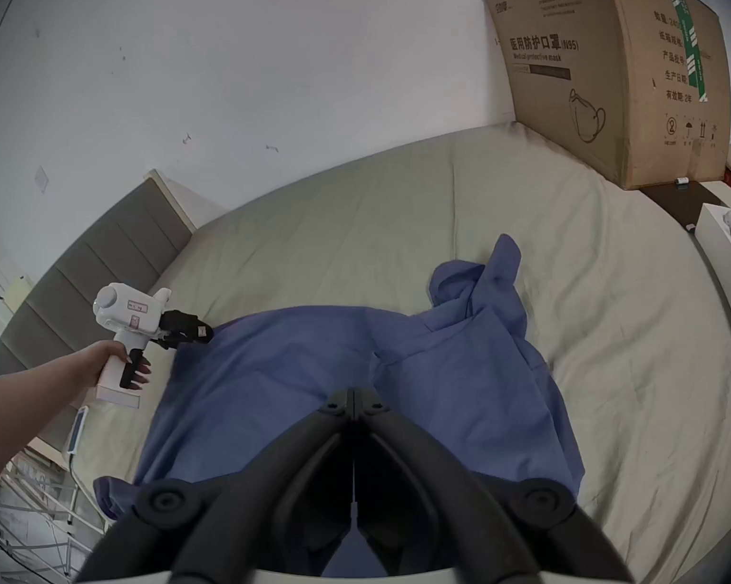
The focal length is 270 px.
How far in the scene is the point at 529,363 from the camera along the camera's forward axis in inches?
9.33

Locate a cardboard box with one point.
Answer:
[610,66]

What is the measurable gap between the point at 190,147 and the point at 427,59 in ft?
3.26

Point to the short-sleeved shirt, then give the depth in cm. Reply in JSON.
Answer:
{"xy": [315, 379], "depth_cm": 31.2}

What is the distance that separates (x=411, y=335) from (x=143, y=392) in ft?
1.83

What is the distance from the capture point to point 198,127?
818 mm

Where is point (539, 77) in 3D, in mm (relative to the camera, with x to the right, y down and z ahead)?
(502, -590, 492)

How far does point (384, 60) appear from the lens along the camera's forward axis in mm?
678

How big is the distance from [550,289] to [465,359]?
15.4cm

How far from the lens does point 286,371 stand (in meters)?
0.34

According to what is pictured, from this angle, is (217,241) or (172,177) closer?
(217,241)

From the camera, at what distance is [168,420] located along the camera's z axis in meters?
0.33

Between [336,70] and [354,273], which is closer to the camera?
[354,273]

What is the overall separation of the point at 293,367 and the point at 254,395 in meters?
0.07

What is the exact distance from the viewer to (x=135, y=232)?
0.81 meters

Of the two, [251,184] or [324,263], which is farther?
[251,184]

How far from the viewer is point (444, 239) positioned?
0.43 metres

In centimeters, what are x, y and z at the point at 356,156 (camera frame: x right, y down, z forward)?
(-3.0, -51.2, 93.3)

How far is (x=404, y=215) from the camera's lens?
52.2 centimetres
